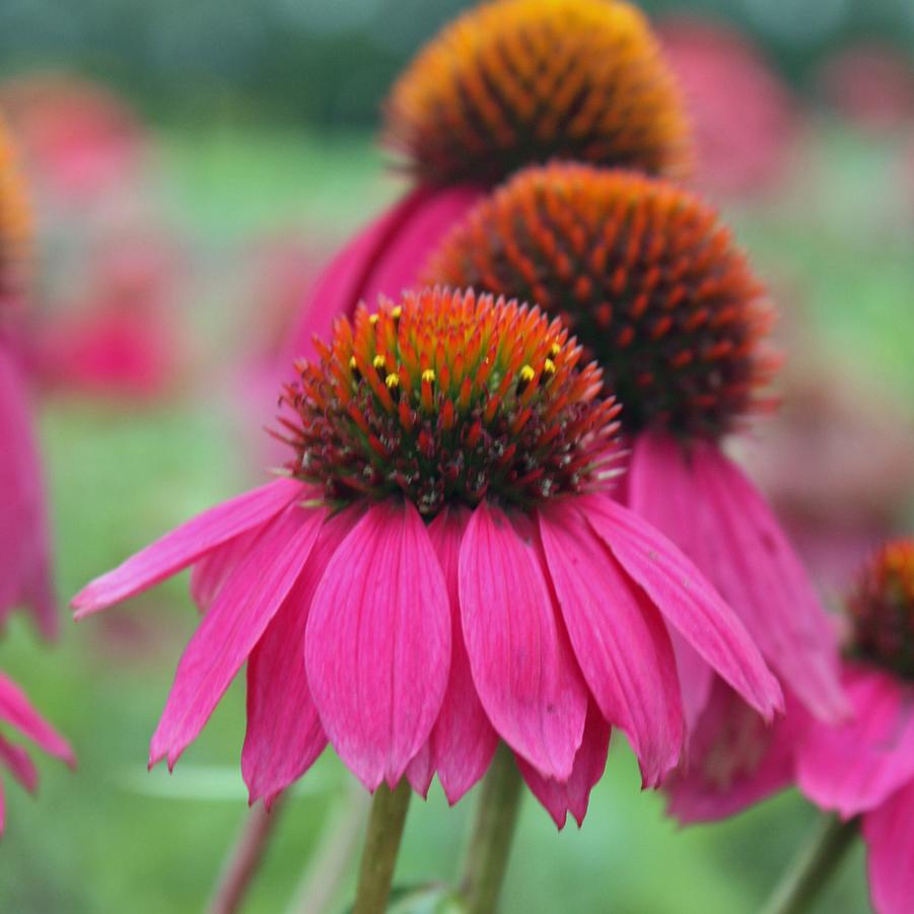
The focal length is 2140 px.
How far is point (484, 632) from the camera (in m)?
0.193
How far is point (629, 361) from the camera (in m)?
0.250
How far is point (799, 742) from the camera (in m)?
0.239
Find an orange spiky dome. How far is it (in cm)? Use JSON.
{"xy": [626, 288], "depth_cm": 25.2}
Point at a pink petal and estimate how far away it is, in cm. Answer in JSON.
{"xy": [286, 682], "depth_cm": 19.6}
